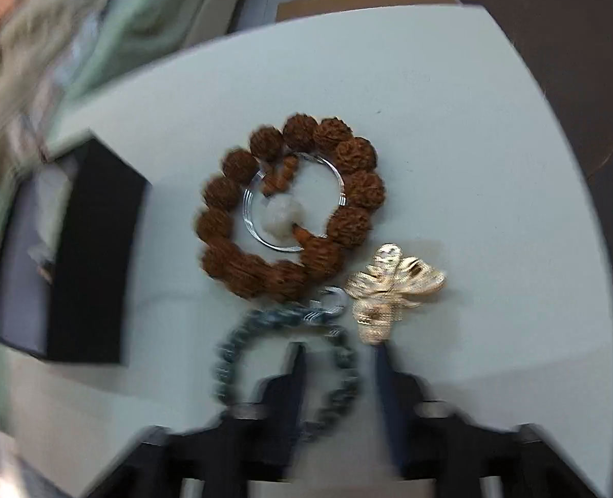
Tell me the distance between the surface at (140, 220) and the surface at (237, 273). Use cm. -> 9.1 centimeters.
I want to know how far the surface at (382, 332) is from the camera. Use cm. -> 12.0 centimeters.
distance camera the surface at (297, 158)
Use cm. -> 15.6 centimeters.
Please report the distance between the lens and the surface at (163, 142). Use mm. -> 193 millimeters.
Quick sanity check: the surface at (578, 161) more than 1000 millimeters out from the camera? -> No.
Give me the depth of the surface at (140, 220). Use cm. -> 17.6 centimeters.
